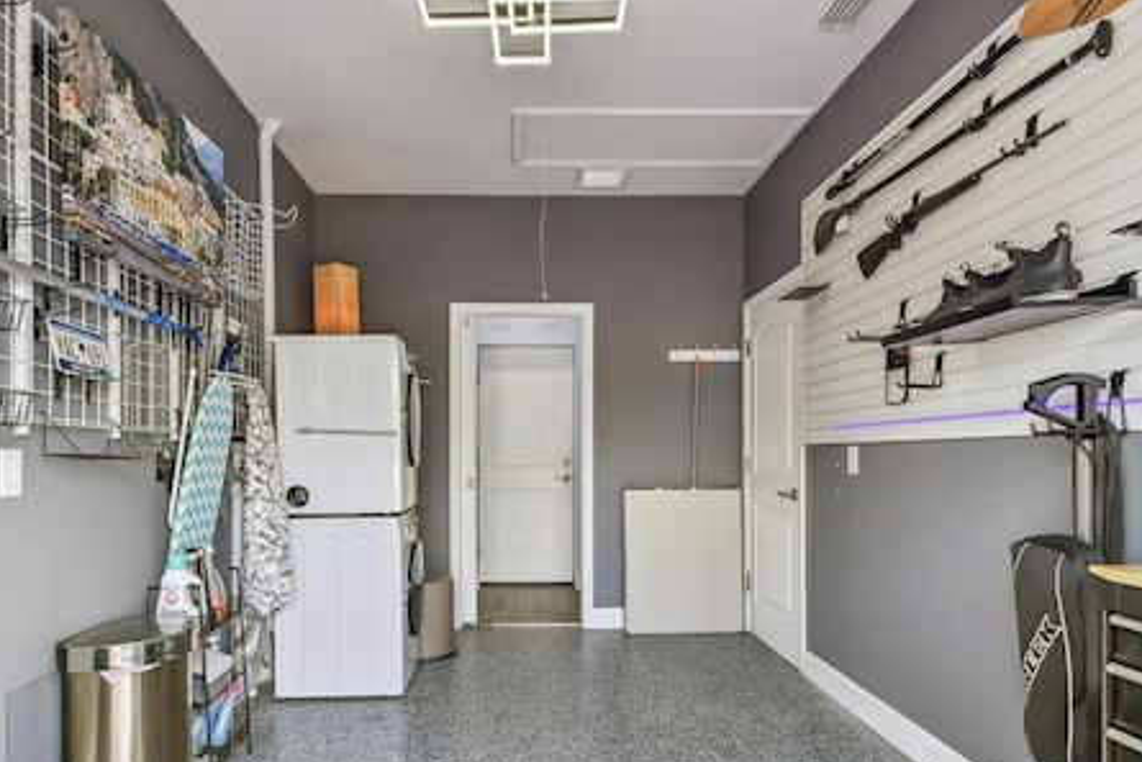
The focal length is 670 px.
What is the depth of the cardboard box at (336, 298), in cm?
362.1
